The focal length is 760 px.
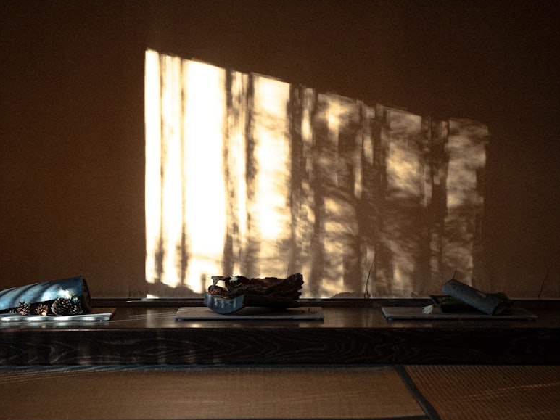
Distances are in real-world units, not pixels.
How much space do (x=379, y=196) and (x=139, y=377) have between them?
158 cm

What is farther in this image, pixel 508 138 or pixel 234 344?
pixel 508 138

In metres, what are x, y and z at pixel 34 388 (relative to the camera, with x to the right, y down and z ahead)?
(-0.87, 0.63, 2.71)

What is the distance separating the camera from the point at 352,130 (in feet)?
12.5

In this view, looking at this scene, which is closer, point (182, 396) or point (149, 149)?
point (182, 396)

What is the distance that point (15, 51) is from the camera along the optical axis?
3.78 metres

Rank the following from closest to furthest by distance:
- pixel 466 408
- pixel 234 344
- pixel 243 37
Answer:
pixel 466 408 < pixel 234 344 < pixel 243 37

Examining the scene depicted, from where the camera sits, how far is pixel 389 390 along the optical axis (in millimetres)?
2689

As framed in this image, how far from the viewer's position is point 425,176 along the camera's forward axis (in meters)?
3.83

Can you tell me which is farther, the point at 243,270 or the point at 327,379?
the point at 243,270

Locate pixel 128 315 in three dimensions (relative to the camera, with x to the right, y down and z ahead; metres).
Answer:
(-0.67, 0.47, 3.36)

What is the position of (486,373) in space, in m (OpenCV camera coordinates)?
(0.80, 0.64, 2.94)

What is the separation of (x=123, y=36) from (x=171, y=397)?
6.44 feet

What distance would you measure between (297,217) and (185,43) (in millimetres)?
1035

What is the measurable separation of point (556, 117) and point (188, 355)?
222 cm

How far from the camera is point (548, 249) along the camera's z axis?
12.7 feet

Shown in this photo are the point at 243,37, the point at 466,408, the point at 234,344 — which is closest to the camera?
the point at 466,408

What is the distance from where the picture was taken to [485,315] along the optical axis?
326 centimetres

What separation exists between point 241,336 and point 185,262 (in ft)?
2.94

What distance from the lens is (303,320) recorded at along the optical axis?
10.6 ft

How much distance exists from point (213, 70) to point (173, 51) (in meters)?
0.22

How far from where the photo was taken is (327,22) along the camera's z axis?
381 centimetres

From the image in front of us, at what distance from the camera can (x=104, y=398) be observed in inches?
102
